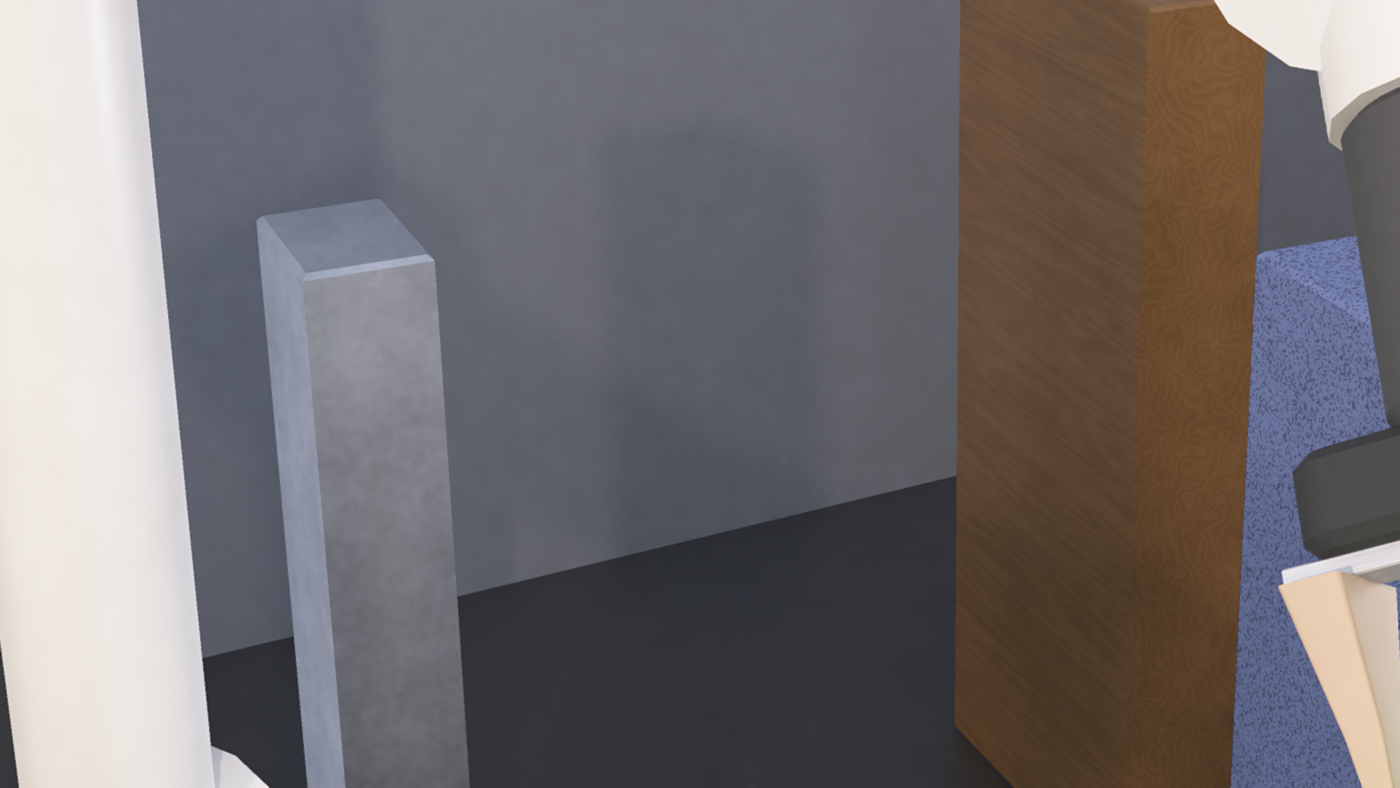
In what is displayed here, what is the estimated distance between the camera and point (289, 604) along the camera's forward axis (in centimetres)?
363.5

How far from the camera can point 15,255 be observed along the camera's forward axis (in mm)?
952

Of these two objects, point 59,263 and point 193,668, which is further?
point 193,668

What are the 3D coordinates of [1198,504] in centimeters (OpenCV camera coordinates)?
(48.3, 10.7, 292.0)

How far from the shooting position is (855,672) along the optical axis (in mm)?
3529

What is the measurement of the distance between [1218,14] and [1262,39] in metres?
1.999

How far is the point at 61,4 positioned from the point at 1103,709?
7.321 ft

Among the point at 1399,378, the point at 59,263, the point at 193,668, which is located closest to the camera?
the point at 1399,378

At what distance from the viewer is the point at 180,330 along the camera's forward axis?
135.68 inches

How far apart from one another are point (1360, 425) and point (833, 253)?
1.901m

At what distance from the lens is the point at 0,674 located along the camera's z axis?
2351mm

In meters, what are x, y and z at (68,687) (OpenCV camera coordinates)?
(-0.212, 0.099, 1.014)

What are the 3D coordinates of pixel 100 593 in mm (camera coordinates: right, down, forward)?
(-199, 66, 1001)

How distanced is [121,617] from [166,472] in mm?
51

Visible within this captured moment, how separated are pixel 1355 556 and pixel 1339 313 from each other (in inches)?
48.23

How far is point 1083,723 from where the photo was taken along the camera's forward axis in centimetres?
307.8

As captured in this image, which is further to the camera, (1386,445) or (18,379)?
(18,379)

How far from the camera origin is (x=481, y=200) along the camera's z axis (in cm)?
356.2

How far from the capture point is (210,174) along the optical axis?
339.7cm

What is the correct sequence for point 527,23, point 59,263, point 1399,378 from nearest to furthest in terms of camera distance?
point 1399,378
point 59,263
point 527,23

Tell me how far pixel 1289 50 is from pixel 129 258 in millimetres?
392

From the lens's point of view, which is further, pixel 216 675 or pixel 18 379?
pixel 216 675

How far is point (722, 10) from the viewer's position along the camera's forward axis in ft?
11.873
